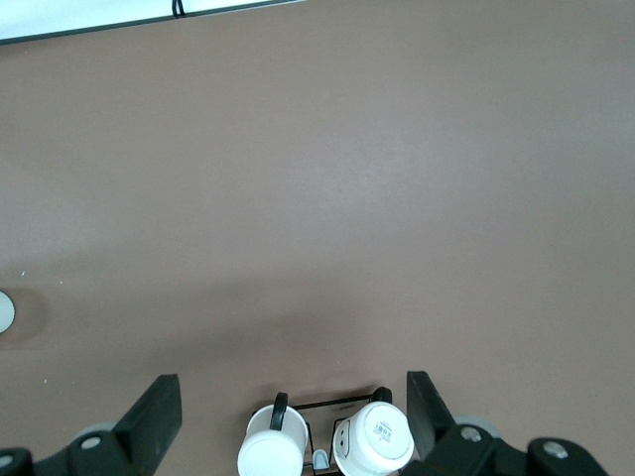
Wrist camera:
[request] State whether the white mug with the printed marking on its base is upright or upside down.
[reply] Upside down
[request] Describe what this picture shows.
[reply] Black gripper fingers frame two white mugs with black handles on a dark wire rack, on a plain beige-grey surface with a bright panel at the top left.
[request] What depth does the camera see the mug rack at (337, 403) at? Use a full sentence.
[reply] Relative to the camera, the mug rack at (337, 403) sits at a depth of 65.6 centimeters.
